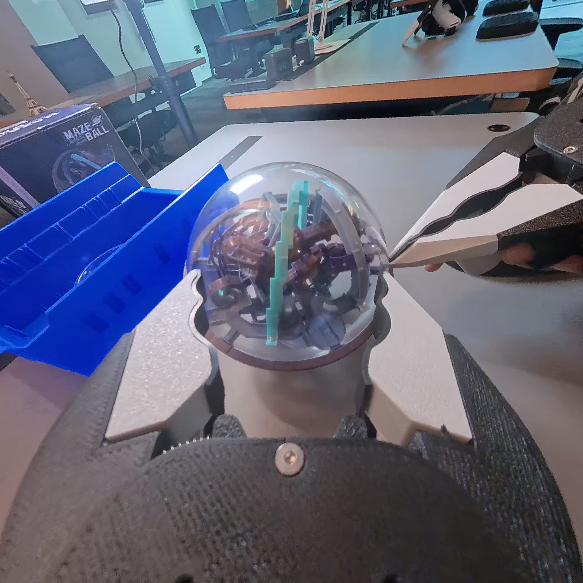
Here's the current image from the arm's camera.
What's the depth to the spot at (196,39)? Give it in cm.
Looks like 465.9 centimetres.
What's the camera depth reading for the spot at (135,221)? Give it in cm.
Close to 43.2 centimetres.
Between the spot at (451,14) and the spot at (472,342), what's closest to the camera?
The nearer one is the spot at (472,342).
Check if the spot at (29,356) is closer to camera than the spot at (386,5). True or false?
True
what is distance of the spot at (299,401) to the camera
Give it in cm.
Estimated at 21.3 centimetres.
